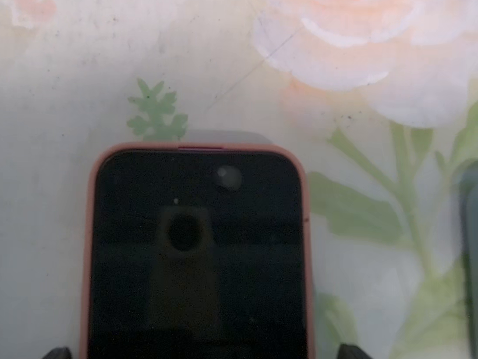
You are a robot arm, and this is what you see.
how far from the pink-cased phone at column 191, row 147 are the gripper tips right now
0.06 m.
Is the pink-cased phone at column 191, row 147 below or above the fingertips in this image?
Above.
